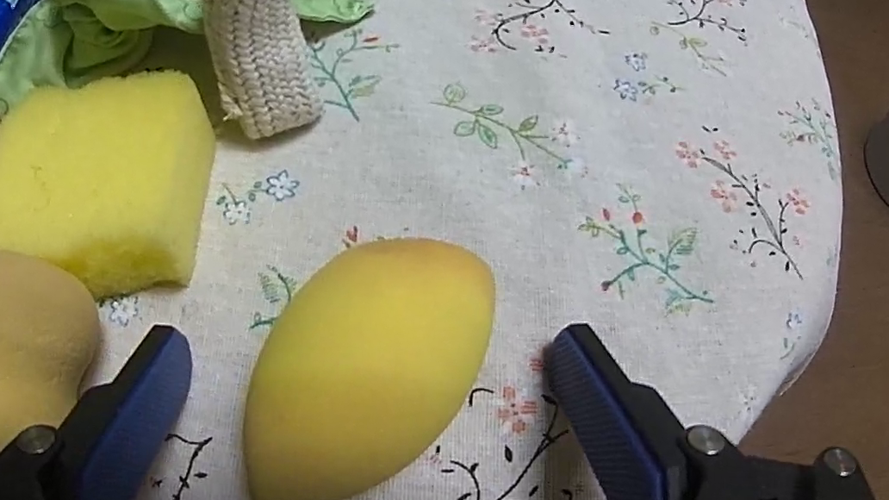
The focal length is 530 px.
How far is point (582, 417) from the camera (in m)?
0.09
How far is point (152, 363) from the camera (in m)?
0.10
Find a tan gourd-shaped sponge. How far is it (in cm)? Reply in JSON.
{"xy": [20, 326], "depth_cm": 8.7}
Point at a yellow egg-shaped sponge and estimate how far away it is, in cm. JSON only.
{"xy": [369, 361], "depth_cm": 8.4}
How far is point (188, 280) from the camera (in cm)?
12.8
